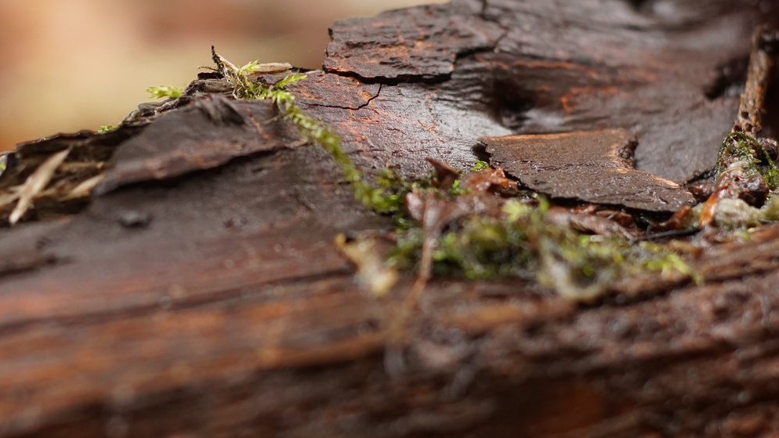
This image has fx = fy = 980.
Input: What width must the gripper clear to close on the wood splinter at column 758, row 78 in mm? Number only.
Output: 4
Input: Kindly provide the distance between the wood splinter at column 758, row 78 and the dark brown bark piece at column 584, row 170. Report lengths in mm. Number only.
Output: 47
Input: How long is the dark brown bark piece at column 584, row 170, measured along its longest visible side in mm? Number only.
Output: 32
Input: What depth would a depth sensor at the camera report for the dark brown bark piece at column 584, row 170 in mm? Number only.
Output: 141
